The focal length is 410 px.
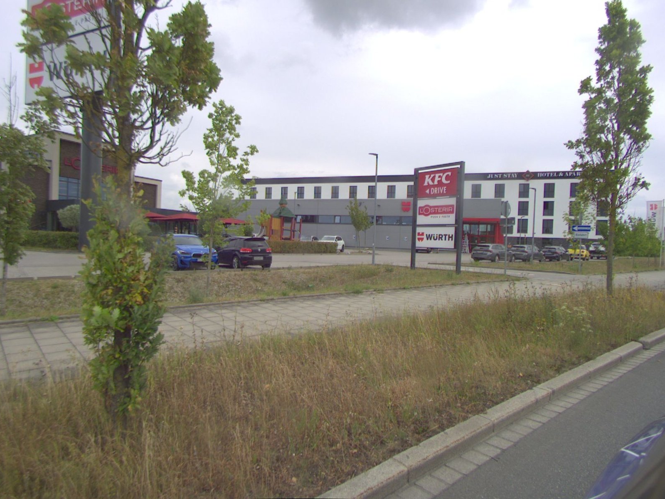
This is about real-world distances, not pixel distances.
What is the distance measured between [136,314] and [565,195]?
274 feet

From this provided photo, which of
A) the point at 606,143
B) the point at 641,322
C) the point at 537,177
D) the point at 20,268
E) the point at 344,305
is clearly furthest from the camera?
the point at 537,177

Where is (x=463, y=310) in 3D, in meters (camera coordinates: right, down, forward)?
(2.57, 1.15, 8.40)

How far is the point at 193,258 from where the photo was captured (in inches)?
659

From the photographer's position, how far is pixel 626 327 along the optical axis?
717 cm

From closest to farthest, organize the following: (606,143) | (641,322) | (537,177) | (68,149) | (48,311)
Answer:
(641,322)
(606,143)
(48,311)
(68,149)
(537,177)

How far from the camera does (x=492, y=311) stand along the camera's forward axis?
769 cm

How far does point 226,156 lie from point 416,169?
8.70 meters

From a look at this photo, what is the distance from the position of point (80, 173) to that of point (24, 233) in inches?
338

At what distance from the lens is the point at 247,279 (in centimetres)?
1689

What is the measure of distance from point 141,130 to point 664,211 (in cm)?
5783

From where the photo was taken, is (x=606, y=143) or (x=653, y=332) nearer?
(x=653, y=332)

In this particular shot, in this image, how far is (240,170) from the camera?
1310 centimetres

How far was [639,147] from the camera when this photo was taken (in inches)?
398

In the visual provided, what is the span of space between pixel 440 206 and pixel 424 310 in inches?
425

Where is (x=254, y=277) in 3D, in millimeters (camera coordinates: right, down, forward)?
(-3281, 1131, 17208)

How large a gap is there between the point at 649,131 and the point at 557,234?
75.0 meters

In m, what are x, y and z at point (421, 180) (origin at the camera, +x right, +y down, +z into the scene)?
(3.86, -2.90, 18.35)

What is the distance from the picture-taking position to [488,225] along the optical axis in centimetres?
5655

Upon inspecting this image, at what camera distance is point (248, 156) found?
1310 centimetres

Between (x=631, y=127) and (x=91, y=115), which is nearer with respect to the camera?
(x=91, y=115)

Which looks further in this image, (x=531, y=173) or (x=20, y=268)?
(x=531, y=173)

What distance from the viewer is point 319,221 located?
5972 centimetres
